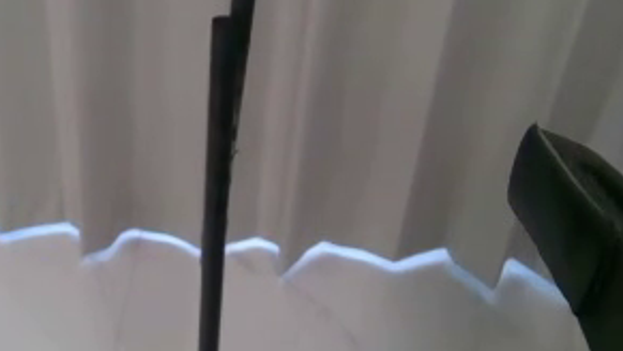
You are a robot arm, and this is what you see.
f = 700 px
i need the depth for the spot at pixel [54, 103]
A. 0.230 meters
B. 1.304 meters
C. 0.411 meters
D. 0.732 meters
B.

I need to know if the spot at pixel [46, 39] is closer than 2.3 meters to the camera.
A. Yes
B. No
A.

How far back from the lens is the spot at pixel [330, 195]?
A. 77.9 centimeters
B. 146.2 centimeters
B.

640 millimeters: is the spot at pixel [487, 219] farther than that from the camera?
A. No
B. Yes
B.

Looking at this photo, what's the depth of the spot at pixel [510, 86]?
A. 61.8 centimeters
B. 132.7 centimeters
B.

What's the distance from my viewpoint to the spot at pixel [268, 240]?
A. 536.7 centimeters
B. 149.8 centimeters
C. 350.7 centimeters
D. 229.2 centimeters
B.

